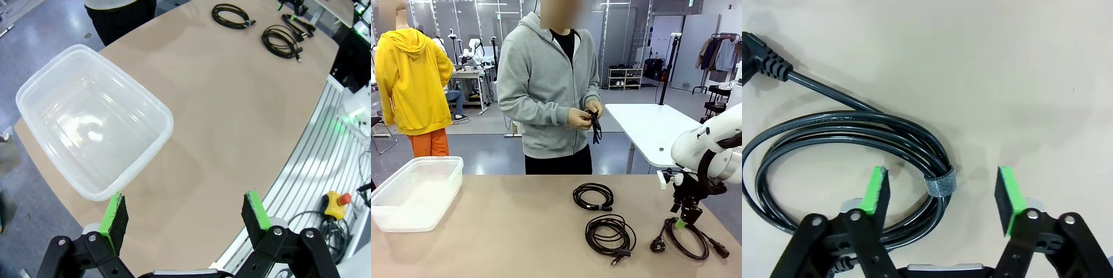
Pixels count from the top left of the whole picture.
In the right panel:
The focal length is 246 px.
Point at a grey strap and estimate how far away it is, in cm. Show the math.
Pixel: (940, 184)
Edge pixels: (927, 189), (955, 179)
Size in pixels = sqrt((955 - 927)**2 + (189 - 179)**2) = 30 px
Real size ~ 1.8 cm
Distance = focal length * real size / size in pixels = 246 * 1.8 / 30 = 14.8 cm
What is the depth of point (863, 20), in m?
0.138
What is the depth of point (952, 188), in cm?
14.6
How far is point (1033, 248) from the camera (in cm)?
7.8
